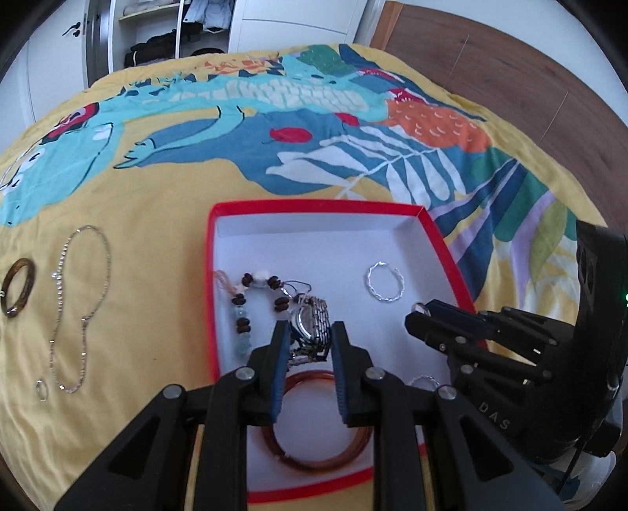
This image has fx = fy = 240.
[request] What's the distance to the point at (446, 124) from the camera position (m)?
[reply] 0.39 m
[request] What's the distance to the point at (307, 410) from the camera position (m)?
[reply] 0.14 m
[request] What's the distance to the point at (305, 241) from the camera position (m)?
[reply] 0.21 m
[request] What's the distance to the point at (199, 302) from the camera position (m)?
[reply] 0.16 m
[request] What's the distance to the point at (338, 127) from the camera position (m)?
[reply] 0.35 m
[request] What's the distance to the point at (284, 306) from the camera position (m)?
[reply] 0.17 m
